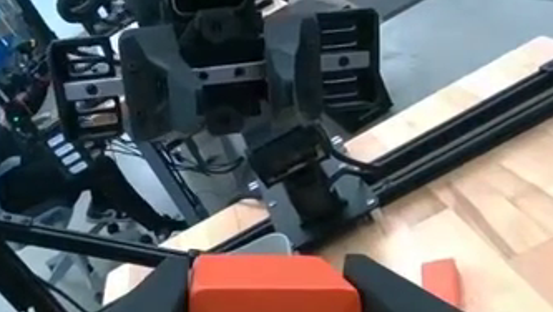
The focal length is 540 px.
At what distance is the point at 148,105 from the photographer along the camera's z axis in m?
0.280

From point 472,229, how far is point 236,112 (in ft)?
1.112

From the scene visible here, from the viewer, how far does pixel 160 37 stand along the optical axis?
27.6 centimetres

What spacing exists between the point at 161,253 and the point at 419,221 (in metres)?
0.296

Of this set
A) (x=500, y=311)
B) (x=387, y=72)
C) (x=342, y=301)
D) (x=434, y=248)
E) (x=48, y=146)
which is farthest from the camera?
(x=387, y=72)

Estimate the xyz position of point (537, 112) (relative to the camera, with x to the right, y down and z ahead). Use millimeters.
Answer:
(297, -49, 651)

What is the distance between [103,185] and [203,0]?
1823mm

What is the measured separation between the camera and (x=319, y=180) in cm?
63.6

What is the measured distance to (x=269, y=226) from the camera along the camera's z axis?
70.5cm

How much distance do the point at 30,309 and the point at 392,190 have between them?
45.9 cm

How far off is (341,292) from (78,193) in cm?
207.0

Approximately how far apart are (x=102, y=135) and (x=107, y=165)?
1780mm

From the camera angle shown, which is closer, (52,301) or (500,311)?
(500,311)

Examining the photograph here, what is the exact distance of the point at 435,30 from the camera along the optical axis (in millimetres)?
3271

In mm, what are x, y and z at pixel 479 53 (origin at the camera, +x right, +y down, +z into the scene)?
(988, -499, 2787)

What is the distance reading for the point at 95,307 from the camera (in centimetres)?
71.5

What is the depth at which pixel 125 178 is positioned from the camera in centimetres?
208.1

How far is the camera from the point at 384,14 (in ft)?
12.628

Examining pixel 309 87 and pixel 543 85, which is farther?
pixel 543 85

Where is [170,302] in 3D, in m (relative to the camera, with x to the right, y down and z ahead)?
(-0.016, 0.022, 0.079)

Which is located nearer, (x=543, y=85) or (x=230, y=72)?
(x=230, y=72)

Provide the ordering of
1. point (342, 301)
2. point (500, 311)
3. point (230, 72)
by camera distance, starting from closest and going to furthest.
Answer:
point (342, 301) → point (230, 72) → point (500, 311)

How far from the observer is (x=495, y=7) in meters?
3.144
